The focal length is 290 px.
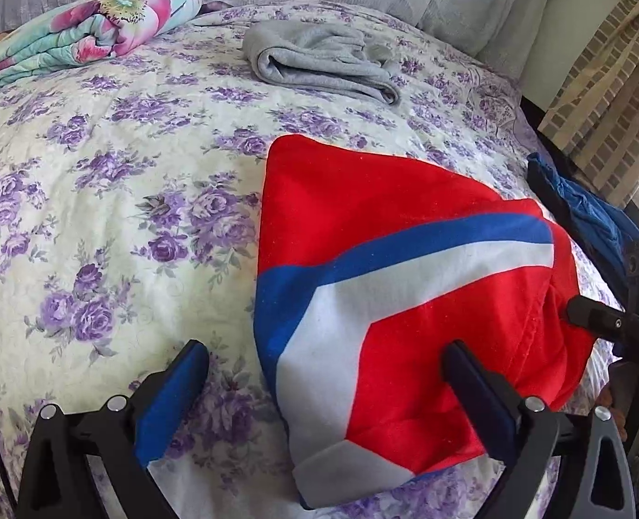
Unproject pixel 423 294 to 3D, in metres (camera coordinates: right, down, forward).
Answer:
(0.041, 0.014, 0.106)

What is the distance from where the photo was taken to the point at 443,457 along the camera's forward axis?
70 millimetres

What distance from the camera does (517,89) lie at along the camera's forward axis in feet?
2.15

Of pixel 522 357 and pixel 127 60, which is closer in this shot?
pixel 522 357

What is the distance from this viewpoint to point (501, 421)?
5.8 cm

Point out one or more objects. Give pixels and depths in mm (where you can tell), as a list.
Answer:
- bed (96,201): 127 mm
- folded sweatshirt (319,65): 304 mm
- pants (388,294): 106 mm
- rolled blanket (83,30)

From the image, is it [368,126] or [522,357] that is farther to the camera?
[368,126]

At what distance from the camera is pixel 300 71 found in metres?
0.31

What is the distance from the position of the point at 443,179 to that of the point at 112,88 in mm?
329

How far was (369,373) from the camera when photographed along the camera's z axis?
88mm

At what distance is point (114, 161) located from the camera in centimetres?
15.0

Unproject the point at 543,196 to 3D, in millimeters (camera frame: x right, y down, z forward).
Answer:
(389, -112, 373)

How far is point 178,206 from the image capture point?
144mm

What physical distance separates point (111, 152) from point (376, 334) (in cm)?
20.7

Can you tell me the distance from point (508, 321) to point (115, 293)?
17.3cm

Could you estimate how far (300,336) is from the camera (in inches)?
3.66

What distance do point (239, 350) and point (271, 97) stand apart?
0.27 metres

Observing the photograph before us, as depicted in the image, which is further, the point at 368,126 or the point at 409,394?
the point at 368,126
